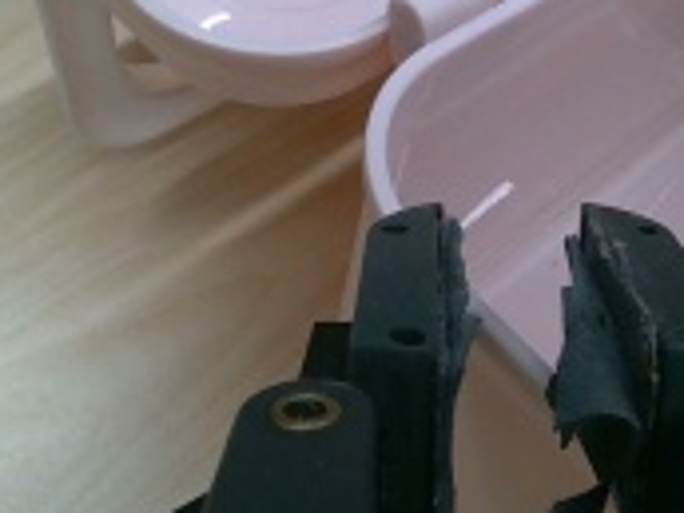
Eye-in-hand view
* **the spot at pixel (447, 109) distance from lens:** 13.7 cm.
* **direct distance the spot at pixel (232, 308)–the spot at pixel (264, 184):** 4.2 cm.
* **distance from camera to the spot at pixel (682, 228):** 27.2 cm.
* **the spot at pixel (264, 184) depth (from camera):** 26.3 cm.
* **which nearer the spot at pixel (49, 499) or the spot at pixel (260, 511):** The spot at pixel (260, 511).
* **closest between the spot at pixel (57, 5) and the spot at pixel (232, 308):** The spot at pixel (57, 5).
